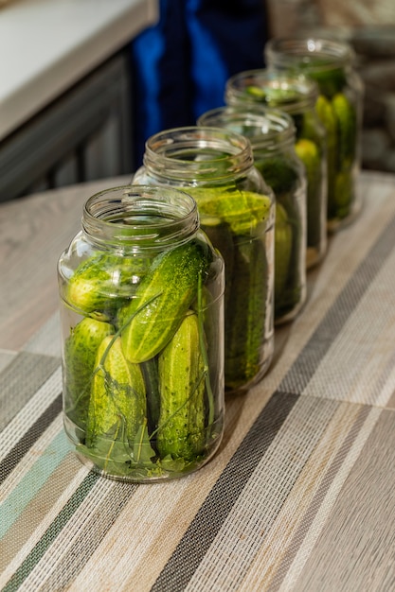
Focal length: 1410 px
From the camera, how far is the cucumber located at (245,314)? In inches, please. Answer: 42.4 in.
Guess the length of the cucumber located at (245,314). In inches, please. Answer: 4.5 in.
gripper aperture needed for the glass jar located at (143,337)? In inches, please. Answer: 4.3 in.
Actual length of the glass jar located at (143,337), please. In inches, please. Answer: 7.9 in.
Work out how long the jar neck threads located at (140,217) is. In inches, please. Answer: 3.2 in.
